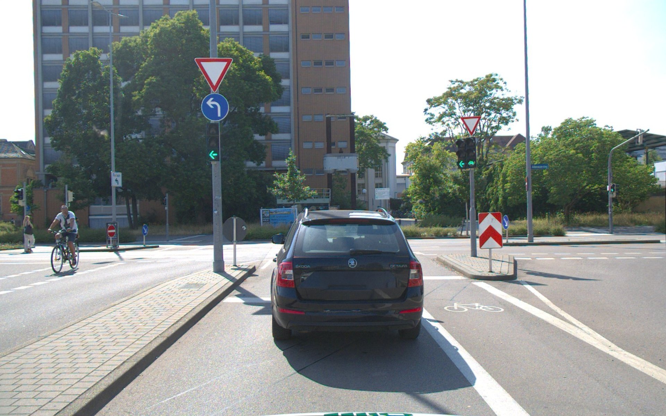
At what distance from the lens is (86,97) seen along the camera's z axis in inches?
1903

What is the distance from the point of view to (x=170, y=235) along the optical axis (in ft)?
161

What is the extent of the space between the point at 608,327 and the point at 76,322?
271 inches

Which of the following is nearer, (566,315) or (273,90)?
(566,315)

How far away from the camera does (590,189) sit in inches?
1787

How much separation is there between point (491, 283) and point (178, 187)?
4227cm

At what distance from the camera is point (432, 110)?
68033mm

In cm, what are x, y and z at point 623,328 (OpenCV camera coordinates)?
(363, 151, 714)

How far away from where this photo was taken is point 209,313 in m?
7.99

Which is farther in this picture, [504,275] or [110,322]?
[504,275]

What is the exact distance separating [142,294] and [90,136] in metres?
43.3

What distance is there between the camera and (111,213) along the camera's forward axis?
64.8 m

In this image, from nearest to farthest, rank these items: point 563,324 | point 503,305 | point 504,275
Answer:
point 563,324 → point 503,305 → point 504,275

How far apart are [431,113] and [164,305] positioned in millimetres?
61743

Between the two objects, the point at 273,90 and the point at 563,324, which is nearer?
the point at 563,324

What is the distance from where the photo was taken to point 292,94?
78.1 meters

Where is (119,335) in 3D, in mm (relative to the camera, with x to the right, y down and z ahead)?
(-2443, 1392, 6251)

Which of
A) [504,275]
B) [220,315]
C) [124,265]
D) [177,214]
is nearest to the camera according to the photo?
[220,315]

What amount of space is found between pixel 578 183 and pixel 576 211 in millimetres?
9091

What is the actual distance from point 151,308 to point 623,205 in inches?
1957

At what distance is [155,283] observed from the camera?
38.2ft

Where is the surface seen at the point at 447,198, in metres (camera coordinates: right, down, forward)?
(13.60, -0.72, 69.63)

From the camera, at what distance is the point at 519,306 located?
8677 mm
